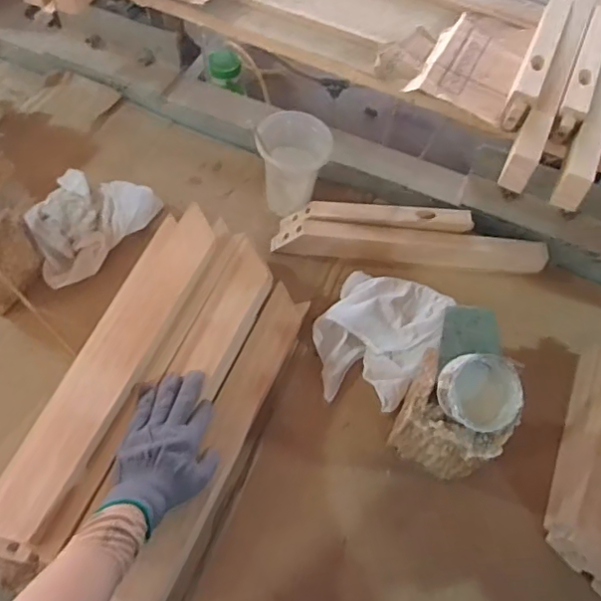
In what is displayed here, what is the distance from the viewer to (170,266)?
0.713 metres

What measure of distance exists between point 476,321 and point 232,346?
31.4cm

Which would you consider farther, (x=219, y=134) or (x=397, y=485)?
(x=219, y=134)

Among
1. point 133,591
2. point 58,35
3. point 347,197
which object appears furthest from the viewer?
point 58,35

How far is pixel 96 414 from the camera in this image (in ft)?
2.022

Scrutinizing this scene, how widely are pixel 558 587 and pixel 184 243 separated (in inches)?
25.86

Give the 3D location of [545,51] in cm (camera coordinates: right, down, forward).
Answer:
(31.7, -32.2, 70.9)

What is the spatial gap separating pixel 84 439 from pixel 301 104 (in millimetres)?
1763

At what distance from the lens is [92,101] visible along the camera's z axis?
106.3cm

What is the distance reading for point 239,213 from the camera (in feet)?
3.088

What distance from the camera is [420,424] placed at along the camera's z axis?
651 millimetres

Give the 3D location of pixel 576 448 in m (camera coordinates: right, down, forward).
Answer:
(0.361, 0.193, 0.714)

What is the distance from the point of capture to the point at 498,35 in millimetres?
819

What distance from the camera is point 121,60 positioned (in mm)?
1032

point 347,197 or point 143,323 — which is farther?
point 347,197

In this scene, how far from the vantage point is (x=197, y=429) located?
24.56 inches

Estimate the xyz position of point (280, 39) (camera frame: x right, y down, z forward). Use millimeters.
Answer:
(-29, -373, 800)

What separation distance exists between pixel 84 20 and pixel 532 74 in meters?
0.830

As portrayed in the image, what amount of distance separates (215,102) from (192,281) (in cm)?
44.9

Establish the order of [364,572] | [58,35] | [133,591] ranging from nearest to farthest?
[133,591], [364,572], [58,35]

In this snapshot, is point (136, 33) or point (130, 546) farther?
point (136, 33)

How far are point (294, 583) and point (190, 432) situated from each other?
237mm

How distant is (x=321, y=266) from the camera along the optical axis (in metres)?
0.890
